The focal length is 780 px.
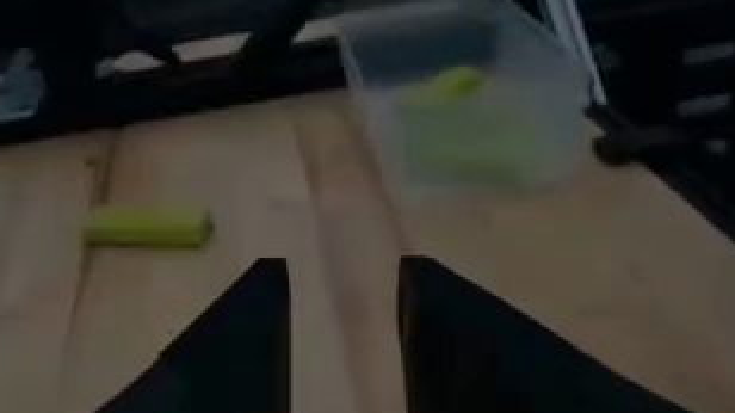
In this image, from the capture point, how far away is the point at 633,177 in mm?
466

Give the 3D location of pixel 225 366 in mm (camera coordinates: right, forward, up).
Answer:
(-13, 72, -15)

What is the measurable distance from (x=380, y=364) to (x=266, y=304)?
267 mm

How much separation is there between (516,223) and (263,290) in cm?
35.5

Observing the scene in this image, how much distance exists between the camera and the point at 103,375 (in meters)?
0.35

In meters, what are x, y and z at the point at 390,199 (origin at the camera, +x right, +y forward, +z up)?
(0.012, 0.468, 0.005)

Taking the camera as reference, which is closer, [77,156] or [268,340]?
[268,340]

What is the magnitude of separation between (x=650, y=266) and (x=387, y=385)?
147 millimetres

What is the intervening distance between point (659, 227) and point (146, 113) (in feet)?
1.26

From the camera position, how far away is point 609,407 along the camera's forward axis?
0.07 m

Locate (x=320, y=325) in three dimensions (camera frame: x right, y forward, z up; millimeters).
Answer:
(-23, 373, -57)

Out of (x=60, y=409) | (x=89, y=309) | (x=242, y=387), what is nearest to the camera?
(x=242, y=387)

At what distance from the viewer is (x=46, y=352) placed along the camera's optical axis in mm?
369

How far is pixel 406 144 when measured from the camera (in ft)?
1.50

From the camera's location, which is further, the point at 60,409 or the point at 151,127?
the point at 151,127

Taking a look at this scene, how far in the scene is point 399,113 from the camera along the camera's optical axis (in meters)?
0.45

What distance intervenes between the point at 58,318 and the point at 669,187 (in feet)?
1.12

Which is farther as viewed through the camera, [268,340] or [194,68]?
[194,68]

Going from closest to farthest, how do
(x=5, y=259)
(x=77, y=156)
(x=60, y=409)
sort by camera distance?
1. (x=60, y=409)
2. (x=5, y=259)
3. (x=77, y=156)

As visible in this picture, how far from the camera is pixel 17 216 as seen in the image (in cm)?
48.9

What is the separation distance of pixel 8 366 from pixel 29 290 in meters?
0.07

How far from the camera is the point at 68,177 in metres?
0.53

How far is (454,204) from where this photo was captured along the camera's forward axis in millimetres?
459
